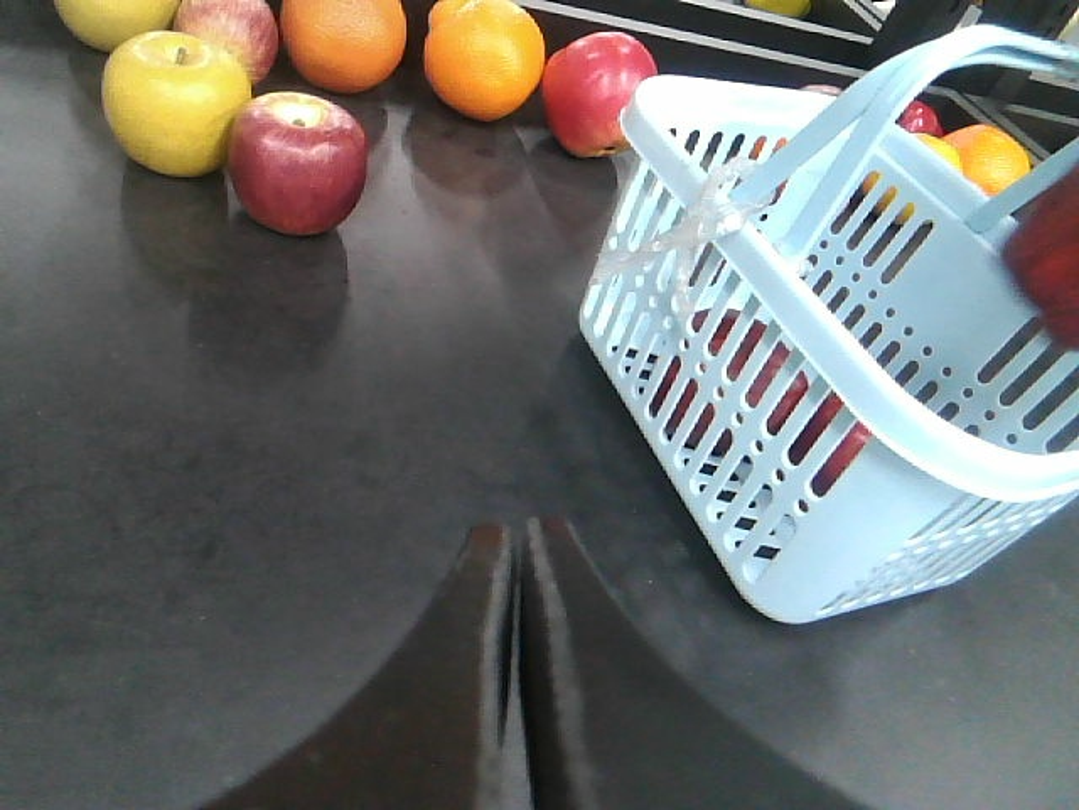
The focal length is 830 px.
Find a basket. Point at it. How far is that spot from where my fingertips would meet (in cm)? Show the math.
Where the fingertips would meet: pixel (522, 575), depth ≈ 12.0 cm
Basket: pixel (793, 508), depth ≈ 36.0 cm
Ahead = object depth − fingertip depth = 36.0 − 12.0 = 24.0 cm
Right of the fingertips ≈ 11.7 cm
Down from the fingertips ≈ 3.1 cm
Distance = √(ahead² + right² + down²) = √(24.0² + 11.7² + 3.1²) = 26.9 cm
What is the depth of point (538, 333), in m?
0.51
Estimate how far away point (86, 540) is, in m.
0.33
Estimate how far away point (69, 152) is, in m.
0.51
